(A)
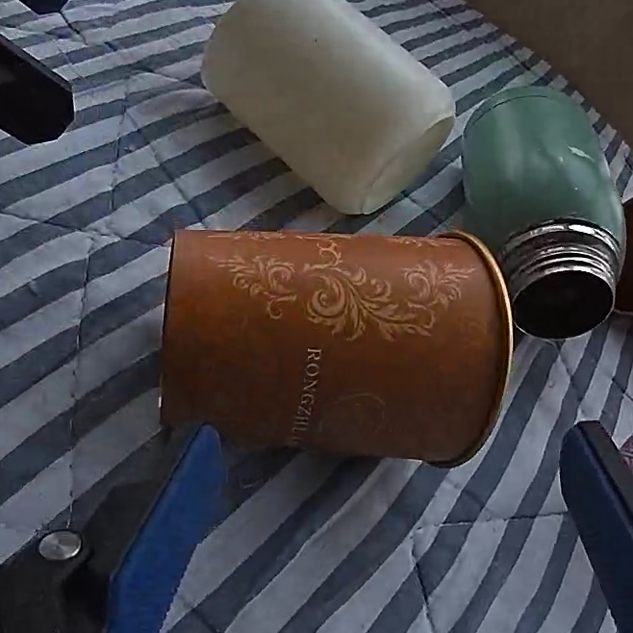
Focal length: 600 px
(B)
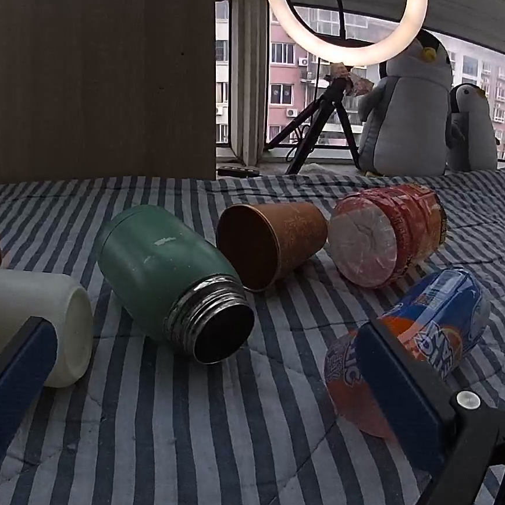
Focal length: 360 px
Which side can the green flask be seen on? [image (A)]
right
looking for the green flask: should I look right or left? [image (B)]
left
